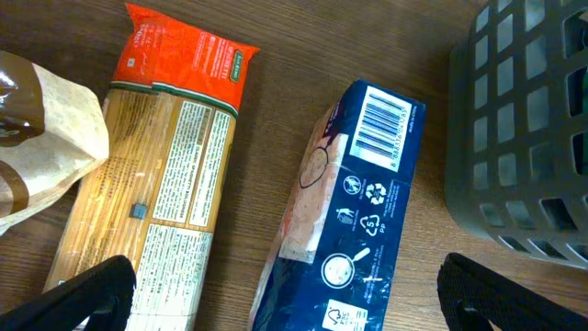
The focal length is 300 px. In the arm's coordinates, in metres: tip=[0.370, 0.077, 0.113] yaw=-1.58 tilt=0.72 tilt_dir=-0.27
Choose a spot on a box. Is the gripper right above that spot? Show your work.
Box: pixel (358, 211)
Going straight down, the gripper lands at: (255, 253)
Gap right in the picture ≈ 0.048 m
Gap up in the picture ≈ 0.024 m
Picture right, in the arm's axes = (cos(yaw), sin(yaw)) = (cos(-1.58), sin(-1.58)) = (-0.009, -1.000)
Picture up, in the arm's axes = (-sin(yaw), cos(yaw)) = (1.000, -0.009)
Move = gap right * picture right + gap up * picture up = 0.048 * (-0.009, -1.000) + 0.024 * (1.000, -0.009) = (0.024, -0.048) m
Goal = tip + move = (0.370, 0.077) + (0.024, -0.048) = (0.394, 0.029) m
Length of the move = sqrt(0.024^2 + (-0.048)^2) = 0.054 m
Lined up (within 0.02 m)? 0.054 >= 0.02, so no
